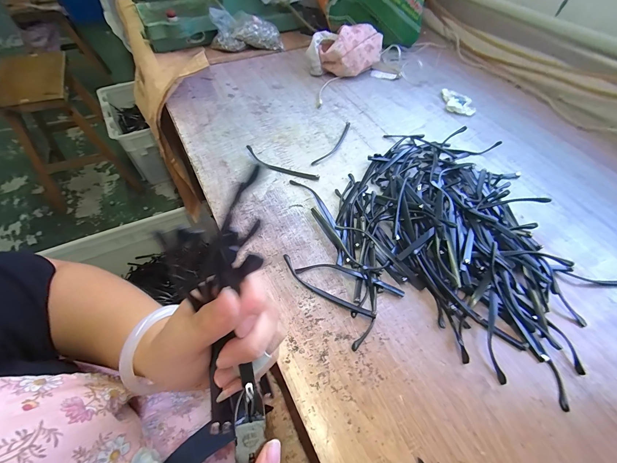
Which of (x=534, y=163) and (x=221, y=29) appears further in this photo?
(x=221, y=29)

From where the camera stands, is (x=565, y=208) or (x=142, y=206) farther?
(x=142, y=206)

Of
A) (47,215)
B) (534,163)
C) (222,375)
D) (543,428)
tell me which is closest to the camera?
(222,375)

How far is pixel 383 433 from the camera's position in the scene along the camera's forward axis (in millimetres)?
269

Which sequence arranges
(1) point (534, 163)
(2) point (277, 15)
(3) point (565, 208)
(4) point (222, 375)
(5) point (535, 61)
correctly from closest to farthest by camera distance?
1. (4) point (222, 375)
2. (3) point (565, 208)
3. (1) point (534, 163)
4. (5) point (535, 61)
5. (2) point (277, 15)

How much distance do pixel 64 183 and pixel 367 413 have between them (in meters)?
1.824

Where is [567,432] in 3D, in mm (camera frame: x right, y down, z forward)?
(255, 198, 275)

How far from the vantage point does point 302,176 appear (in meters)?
0.464

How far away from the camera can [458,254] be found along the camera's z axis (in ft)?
1.130

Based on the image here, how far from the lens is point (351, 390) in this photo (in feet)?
0.950

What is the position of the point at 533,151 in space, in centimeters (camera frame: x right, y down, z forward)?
(42.9, -15.2, 53.0)

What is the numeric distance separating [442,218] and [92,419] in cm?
38.6

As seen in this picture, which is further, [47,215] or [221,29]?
[47,215]

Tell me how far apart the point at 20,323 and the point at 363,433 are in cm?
30.4

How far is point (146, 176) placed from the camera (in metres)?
1.375

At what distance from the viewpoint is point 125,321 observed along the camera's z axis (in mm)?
247

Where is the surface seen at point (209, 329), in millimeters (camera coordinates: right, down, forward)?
(-52, 52, 147)

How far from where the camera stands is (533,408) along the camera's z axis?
11.28 inches

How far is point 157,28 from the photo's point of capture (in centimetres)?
63.8

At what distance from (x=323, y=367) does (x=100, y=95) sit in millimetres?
1671

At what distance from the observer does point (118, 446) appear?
18.5 centimetres

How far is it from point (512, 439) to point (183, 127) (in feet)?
2.124

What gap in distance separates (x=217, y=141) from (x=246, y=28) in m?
0.364
